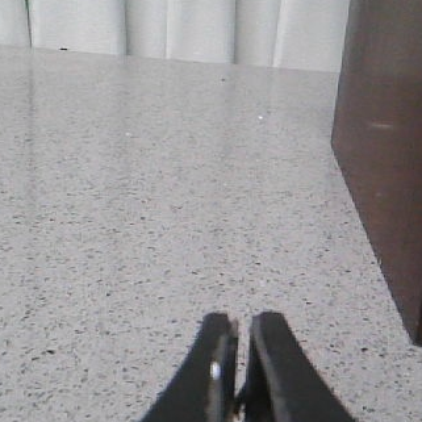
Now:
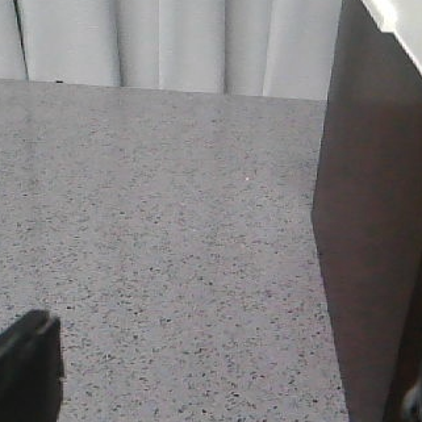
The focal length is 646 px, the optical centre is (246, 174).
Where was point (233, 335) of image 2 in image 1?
[252, 221]
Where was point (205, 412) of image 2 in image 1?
[223, 274]
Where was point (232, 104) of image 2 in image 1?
[241, 70]
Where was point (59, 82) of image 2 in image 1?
[64, 49]
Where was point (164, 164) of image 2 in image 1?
[173, 105]
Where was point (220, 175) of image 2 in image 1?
[231, 114]
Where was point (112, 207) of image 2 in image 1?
[117, 129]
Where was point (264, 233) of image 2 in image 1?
[281, 153]
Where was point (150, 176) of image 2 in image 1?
[158, 112]
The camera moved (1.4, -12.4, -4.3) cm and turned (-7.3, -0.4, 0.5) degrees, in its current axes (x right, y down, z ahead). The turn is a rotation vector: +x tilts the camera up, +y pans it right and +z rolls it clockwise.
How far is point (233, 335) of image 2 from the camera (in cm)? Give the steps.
In image 1: (252, 221)
Lens distortion: small
With the camera's turn undone = (252, 221) rotated by (7.3, 0.4, -0.5) degrees = (257, 139)
Shift in y = 139 - 335 = -196 px
Pixels from centre = 139 - 174 = -35 px
Depth = (focal length · move down - pixels from centre · move ahead) / shift = (646 · (-12.4) - (-35) · (-4.3)) / (-196) = (-8010.4 - 150.5) / (-196) = -8160.9 / (-196) = 41.6 cm
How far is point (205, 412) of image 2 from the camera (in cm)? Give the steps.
In image 1: (223, 274)
Lens distortion: small
With the camera's turn undone = (223, 274) rotated by (7.3, 0.4, -0.5) degrees = (228, 191)
Shift in y = 191 - 412 = -221 px
Pixels from centre = 191 - 174 = 17 px
Depth = (focal length · move down - pixels from centre · move ahead) / shift = (646 · (-12.4) - 17 · (-4.3)) / (-221) = (-8010.4 - (-73.1)) / (-221) = -7937.3 / (-221) = 35.9 cm
